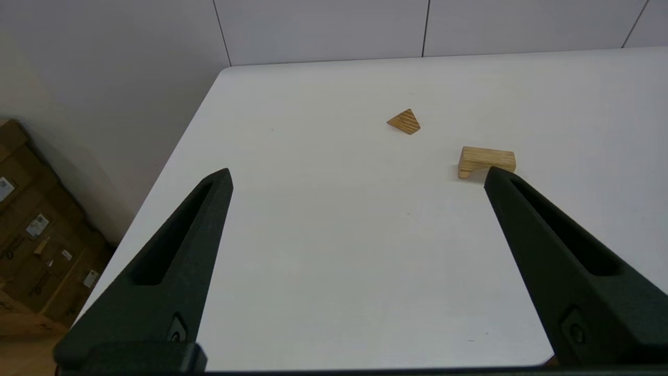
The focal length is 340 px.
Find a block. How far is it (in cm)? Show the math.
Position in the image: (478, 158)
Opposite edges: (459, 162), (515, 162)
Size in the image = 515 − 459 = 56 px
True size ≈ 6.3 cm
Depth = focal length × true size ÷ size in the image = 340 × 6.3 ÷ 56 = 38.2 cm
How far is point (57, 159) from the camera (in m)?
0.965
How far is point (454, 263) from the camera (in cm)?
33.1
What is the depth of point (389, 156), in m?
0.460
